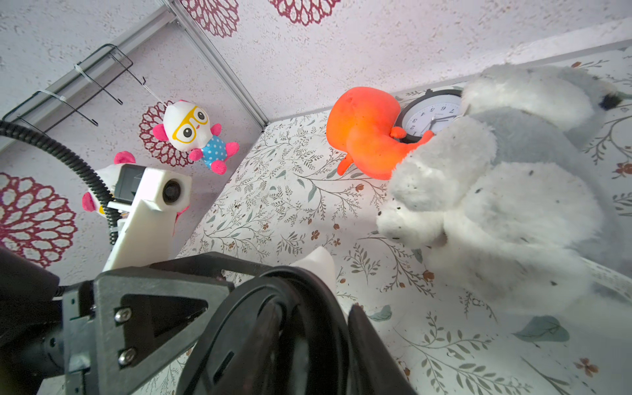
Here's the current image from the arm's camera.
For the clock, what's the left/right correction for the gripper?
Roughly 7.2 in right for the clock.

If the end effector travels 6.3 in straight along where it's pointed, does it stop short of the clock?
yes

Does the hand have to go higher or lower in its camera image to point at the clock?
I'd say up.

